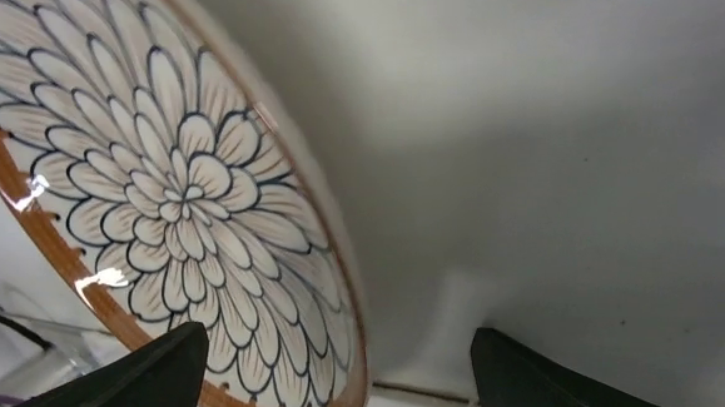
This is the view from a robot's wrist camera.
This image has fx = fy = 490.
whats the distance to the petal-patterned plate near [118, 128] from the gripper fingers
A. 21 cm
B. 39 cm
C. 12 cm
C.
